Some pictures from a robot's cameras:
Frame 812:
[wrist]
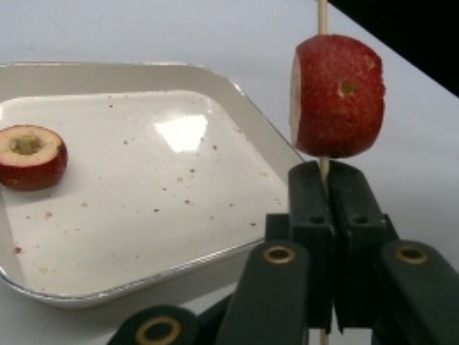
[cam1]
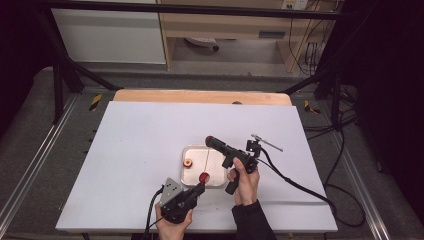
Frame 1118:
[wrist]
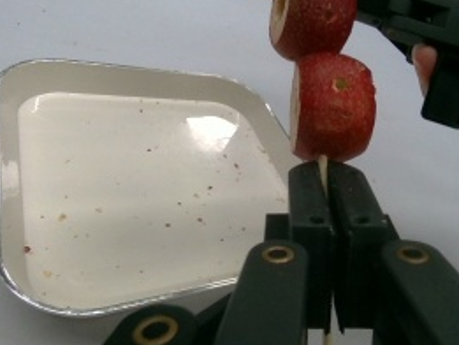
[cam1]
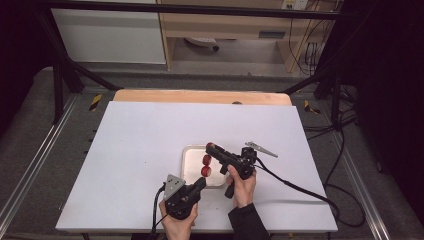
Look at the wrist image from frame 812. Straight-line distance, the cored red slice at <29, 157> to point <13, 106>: 6.5 cm.
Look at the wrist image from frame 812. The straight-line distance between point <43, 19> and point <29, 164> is 18.1 cm.
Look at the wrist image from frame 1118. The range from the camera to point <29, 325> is 14.3 cm.
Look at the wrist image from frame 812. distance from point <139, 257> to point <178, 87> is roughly 14.1 cm
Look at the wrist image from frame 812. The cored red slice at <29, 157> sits 17.0 cm from the camera.
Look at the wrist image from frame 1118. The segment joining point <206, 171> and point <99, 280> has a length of 8.4 cm.
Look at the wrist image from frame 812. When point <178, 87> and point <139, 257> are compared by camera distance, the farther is point <178, 87>.
